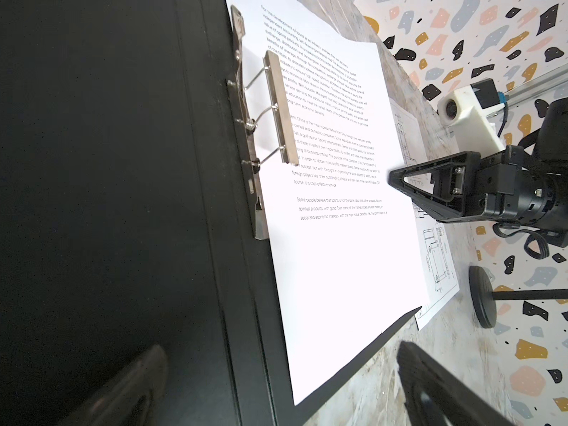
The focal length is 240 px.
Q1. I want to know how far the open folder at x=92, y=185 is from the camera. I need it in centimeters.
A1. 9.0

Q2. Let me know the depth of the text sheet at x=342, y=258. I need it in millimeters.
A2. 195

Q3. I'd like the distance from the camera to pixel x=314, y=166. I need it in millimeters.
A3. 197

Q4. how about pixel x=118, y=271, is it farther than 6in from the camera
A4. No.

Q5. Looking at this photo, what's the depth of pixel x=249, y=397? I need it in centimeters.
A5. 11.3

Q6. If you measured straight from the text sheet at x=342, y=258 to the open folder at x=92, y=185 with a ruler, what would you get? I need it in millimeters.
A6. 166

